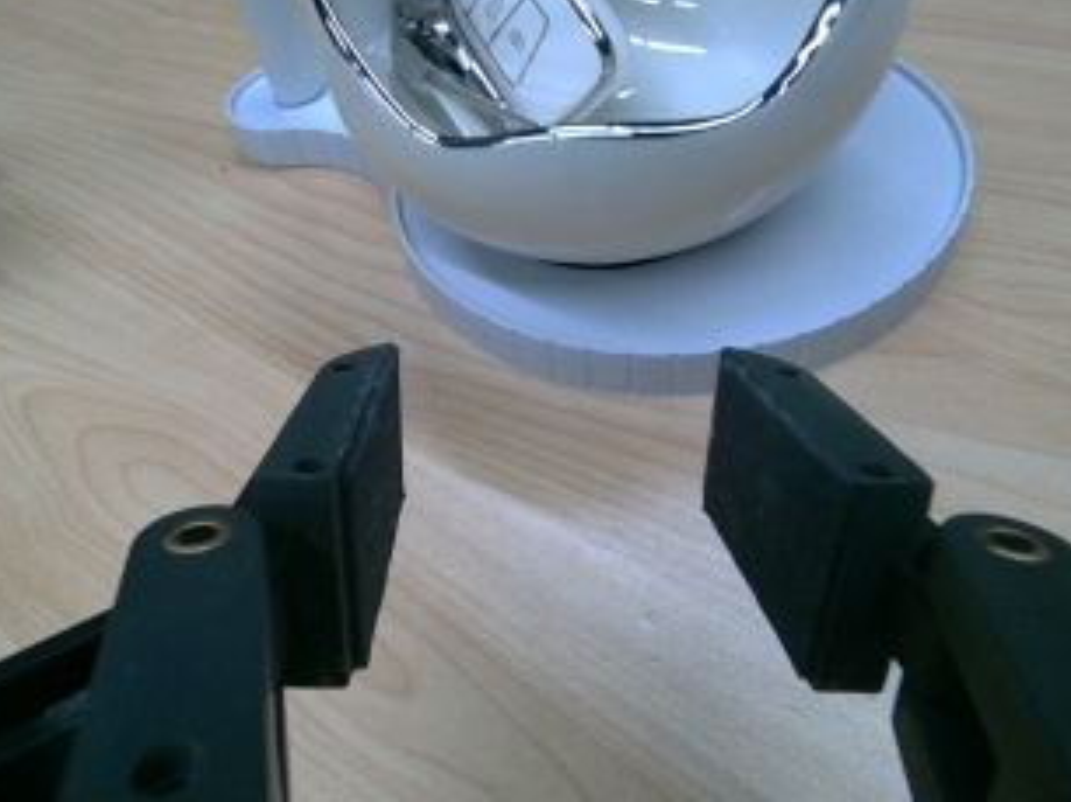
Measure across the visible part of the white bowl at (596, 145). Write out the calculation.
True size ≈ 11.1 cm
Opposite edges: (341, 113), (859, 113)
Size in the image = 859 - 341 = 518 px
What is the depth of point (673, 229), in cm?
16.4
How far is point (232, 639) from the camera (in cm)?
5.7
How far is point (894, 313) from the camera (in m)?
0.187
